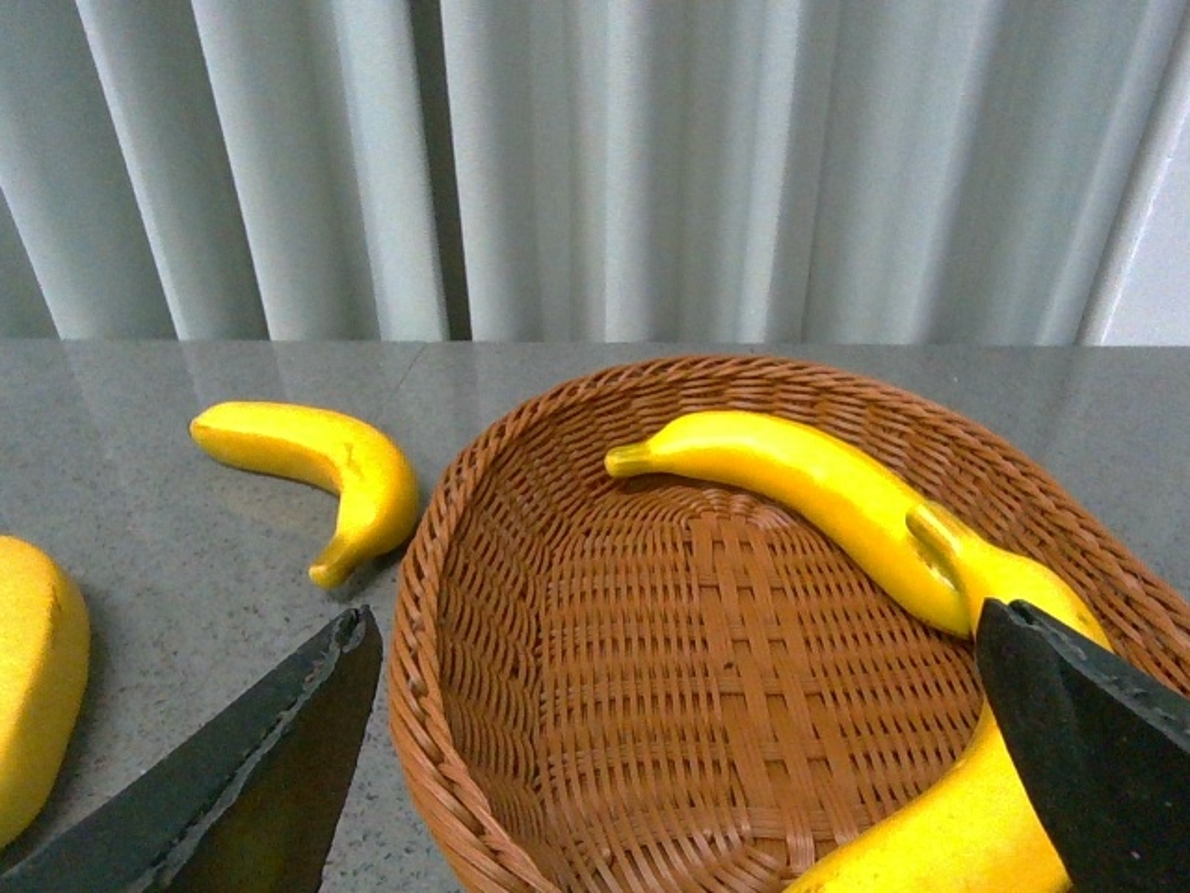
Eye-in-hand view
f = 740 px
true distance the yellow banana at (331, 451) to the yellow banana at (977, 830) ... 0.327 m.
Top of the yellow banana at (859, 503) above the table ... 0.052 m.
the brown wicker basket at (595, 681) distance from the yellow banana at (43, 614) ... 0.213 m.
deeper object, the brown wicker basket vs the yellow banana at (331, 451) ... The yellow banana.
